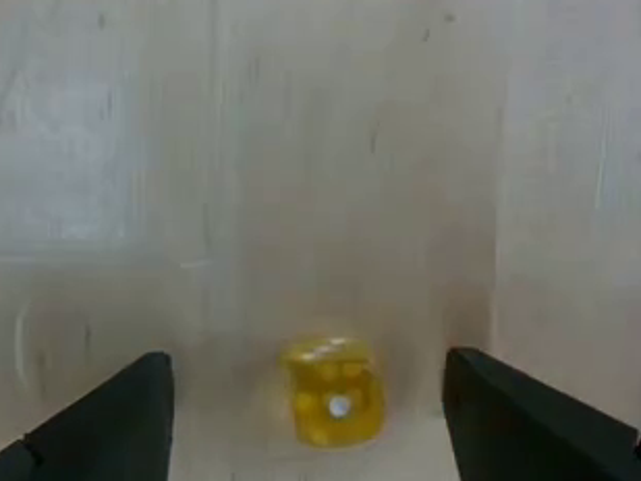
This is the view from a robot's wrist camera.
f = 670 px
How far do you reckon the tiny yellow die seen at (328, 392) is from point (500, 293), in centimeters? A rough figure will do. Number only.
3
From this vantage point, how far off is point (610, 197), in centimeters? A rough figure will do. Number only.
12
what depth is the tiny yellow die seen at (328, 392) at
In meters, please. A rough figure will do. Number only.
0.11
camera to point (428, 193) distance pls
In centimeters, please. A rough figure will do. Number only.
12
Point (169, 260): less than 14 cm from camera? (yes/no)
Yes.
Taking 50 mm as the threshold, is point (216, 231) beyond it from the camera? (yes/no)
Yes.
